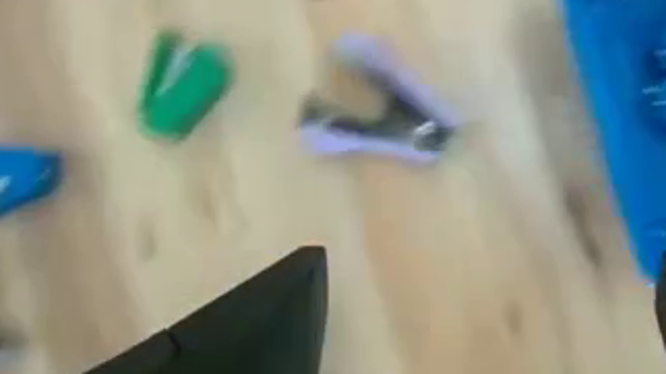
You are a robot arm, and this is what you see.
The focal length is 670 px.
1. Is the spot at (507, 215) further away from the camera than the spot at (245, 333)? (yes/no)
yes
2. Is the spot at (156, 143) further away from the camera than the spot at (203, 366)? (yes/no)
yes
3. Is the spot at (652, 362) further away from the camera than the spot at (309, 372)? (yes/no)
yes
4. Determine whether the spot at (13, 75) is located at a distance greater than 20 centimeters from the camera. (yes/no)
yes
5. How far is the spot at (156, 143) located from the spot at (309, 372), in centimeters? Reply in plain English.
The vector from the spot at (156, 143) to the spot at (309, 372) has a length of 19.0 centimeters.
